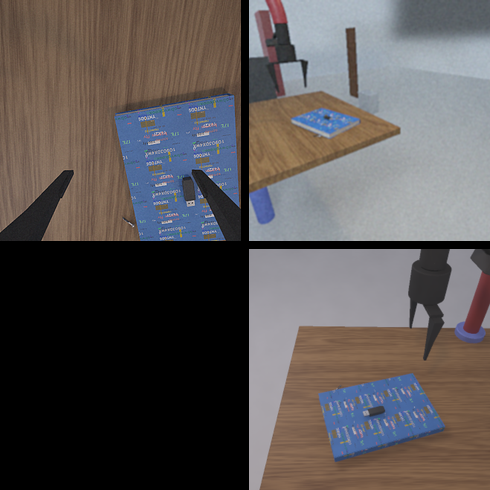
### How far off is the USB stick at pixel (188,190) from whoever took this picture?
30.8 cm

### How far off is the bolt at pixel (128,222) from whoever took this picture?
35.8 cm

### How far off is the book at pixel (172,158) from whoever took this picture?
30.5 cm

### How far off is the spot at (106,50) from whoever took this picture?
28.6 cm

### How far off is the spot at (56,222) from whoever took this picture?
36.9 cm

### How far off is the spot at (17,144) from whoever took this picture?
33.1 cm

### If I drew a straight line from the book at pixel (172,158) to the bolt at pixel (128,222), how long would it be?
14.5 cm

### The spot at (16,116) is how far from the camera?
31.9 cm

